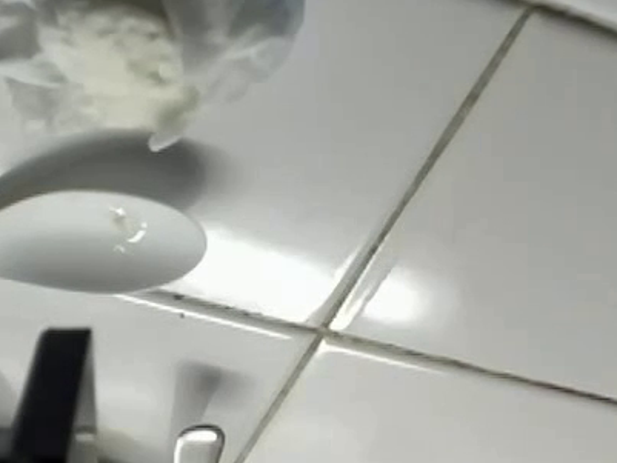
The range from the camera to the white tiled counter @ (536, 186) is twenty-seven centimetres.
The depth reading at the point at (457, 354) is thirty centimetres.
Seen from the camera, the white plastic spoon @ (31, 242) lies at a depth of twenty-six centimetres.
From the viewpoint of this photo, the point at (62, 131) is twenty-four centimetres away.
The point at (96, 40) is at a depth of twenty-one centimetres.
